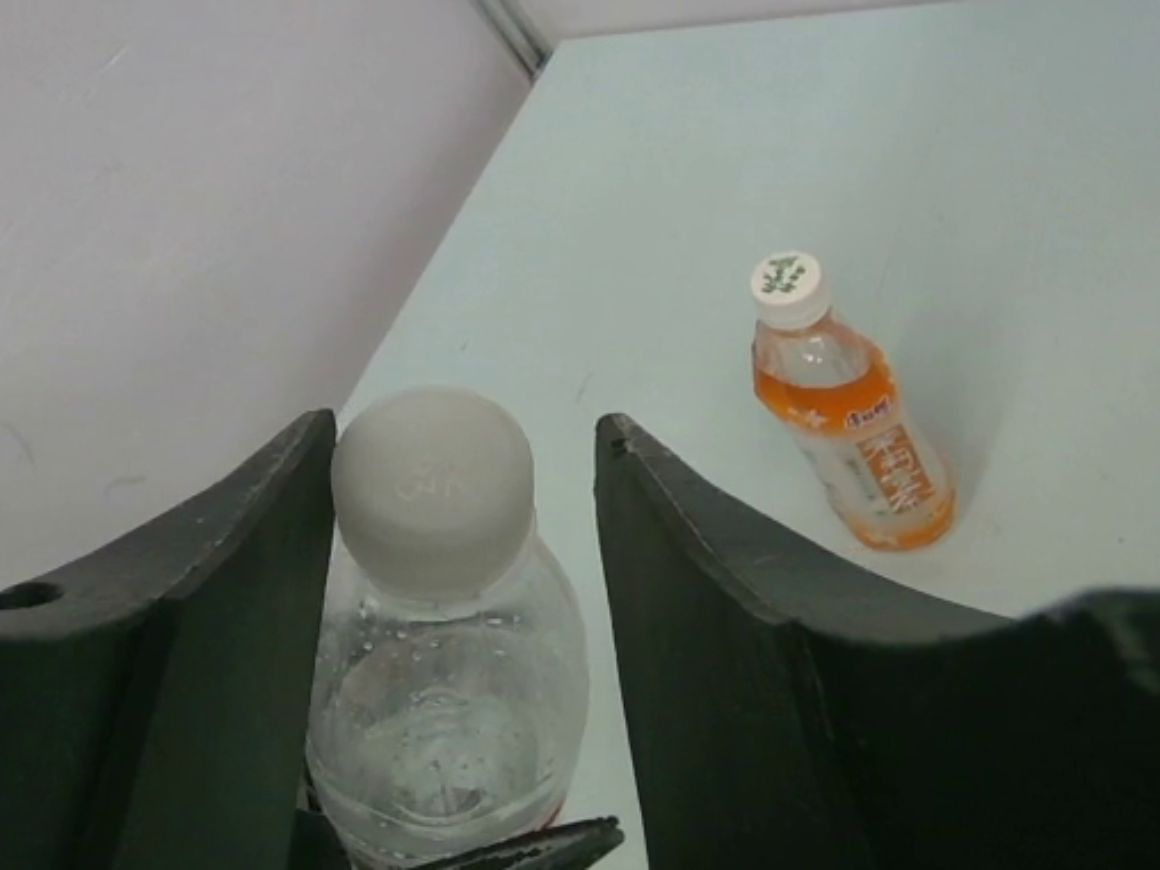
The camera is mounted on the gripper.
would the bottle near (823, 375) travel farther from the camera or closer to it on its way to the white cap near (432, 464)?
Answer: closer
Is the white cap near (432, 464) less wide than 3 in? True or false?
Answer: true
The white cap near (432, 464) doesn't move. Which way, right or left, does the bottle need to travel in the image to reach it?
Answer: left
